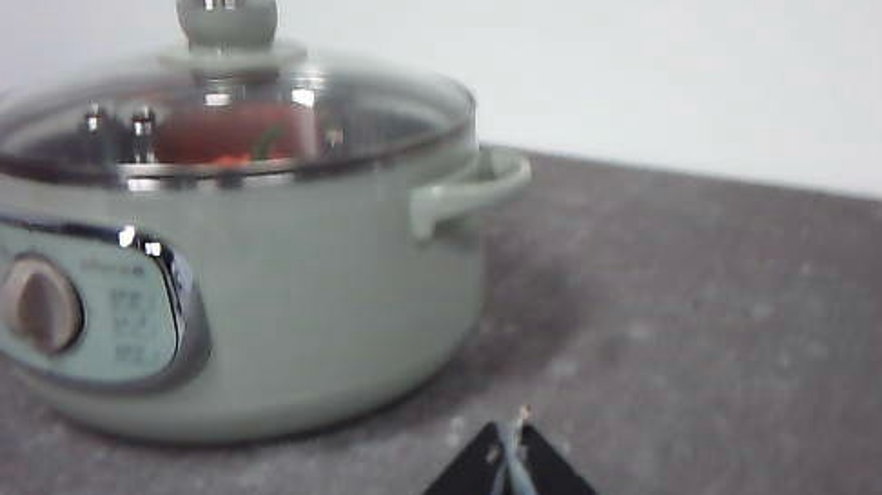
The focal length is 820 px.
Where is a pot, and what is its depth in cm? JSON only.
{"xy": [225, 242], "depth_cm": 33.0}
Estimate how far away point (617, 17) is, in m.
0.768
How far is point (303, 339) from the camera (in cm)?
35.7
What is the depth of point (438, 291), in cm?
40.0
